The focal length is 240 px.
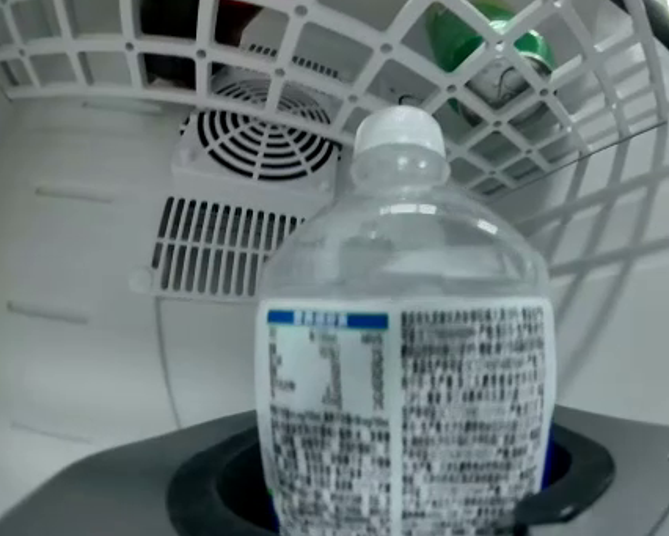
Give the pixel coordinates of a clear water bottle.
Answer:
(404,392)

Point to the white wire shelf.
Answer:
(360,44)

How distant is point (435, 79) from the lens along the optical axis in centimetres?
7.9

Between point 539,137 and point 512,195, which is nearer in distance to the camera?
point 539,137

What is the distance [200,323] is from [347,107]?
0.119m

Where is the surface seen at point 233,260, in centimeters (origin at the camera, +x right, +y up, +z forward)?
(-4.9, 0.4, 11.5)

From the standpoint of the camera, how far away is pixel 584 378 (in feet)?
0.262

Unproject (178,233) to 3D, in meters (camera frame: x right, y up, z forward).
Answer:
(-0.075, 0.016, 0.108)

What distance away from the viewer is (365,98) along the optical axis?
0.096m

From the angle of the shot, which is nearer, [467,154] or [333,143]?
[467,154]

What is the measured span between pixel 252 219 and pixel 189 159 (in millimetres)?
44

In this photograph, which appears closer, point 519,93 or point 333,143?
point 519,93

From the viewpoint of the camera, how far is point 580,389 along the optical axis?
0.081 metres

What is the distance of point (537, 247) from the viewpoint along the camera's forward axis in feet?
0.403

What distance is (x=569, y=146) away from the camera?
99 millimetres

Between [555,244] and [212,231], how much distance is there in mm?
201

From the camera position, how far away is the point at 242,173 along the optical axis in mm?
115

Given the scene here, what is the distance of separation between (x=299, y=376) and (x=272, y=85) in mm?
117

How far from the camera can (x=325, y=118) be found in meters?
0.141
